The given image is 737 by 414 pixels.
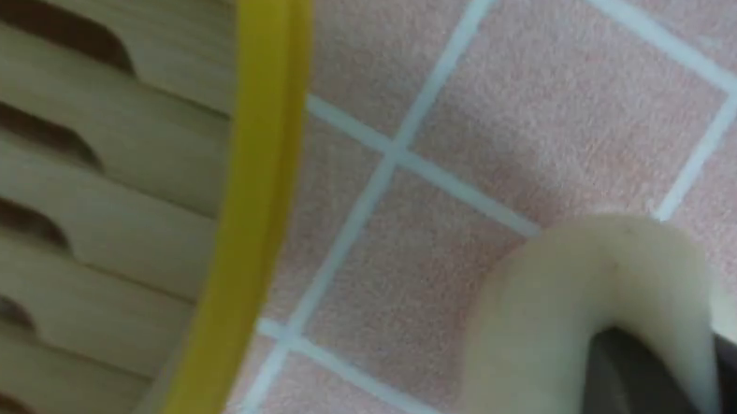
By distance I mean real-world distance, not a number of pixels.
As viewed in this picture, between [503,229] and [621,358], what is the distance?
0.202 ft

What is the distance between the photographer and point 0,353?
0.437 feet

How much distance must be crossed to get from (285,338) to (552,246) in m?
0.061

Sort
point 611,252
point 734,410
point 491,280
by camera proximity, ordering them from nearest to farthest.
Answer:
point 734,410, point 611,252, point 491,280

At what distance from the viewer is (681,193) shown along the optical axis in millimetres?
166

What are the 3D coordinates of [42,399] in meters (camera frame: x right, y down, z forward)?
(-0.053, 0.031, 0.136)

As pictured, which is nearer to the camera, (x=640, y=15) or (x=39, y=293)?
(x=39, y=293)

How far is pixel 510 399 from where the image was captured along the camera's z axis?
12.5 cm

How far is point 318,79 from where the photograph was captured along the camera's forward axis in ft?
0.500

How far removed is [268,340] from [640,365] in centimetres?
7.9

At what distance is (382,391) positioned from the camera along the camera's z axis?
0.167m

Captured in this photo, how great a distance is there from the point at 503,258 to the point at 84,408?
2.94 inches

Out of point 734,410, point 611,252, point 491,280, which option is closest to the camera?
point 734,410

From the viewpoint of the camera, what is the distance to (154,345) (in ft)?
0.445

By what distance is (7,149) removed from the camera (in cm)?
12.4

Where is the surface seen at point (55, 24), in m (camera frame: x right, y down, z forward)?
(-0.047, -0.027, 0.124)

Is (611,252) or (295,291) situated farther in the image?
(295,291)

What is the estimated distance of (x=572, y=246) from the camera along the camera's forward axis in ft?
0.393

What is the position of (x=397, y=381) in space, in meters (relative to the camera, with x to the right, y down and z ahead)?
(0.006, 0.034, 0.167)

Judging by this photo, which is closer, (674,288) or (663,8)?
(674,288)

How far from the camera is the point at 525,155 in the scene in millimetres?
161
